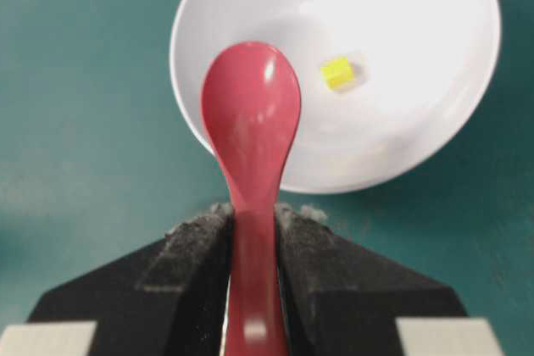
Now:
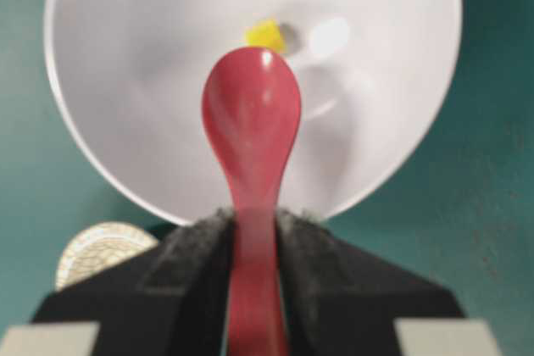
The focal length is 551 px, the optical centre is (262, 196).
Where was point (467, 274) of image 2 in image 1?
[511, 280]
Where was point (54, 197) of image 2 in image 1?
[129, 227]
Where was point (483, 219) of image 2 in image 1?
[519, 228]
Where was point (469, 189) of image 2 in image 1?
[503, 203]
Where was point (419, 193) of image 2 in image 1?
[459, 209]
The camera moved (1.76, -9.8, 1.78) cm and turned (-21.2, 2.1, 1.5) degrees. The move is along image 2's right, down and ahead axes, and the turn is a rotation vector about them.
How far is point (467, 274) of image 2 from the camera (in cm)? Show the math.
In image 1: (511, 280)
Lens distortion: small
Corrected for the turn = (511, 280) rotated by (21.2, -2.1, -1.5) degrees = (490, 67)
Disparity in y = 67 - 274 = -207 px
Pixels from centre = 67 - 196 = -129 px
Depth = (focal length * move down - pixels from centre * move ahead) / disparity = (551 * (-9.8) - (-129) * 1.78) / (-207) = (-5399.8 - (-229.62)) / (-207) = -5170.18 / (-207) = 25.0 cm
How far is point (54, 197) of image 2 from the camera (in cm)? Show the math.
In image 1: (129, 227)
Lens distortion: small
Corrected for the turn = (129, 227) rotated by (21.2, -2.1, -1.5) degrees = (98, 21)
Disparity in y = 21 - 197 = -176 px
Pixels from centre = 21 - 196 = -175 px
Depth = (focal length * move down - pixels from centre * move ahead) / disparity = (551 * (-9.8) - (-175) * 1.78) / (-176) = (-5399.8 - (-311.5)) / (-176) = -5088.3 / (-176) = 28.9 cm
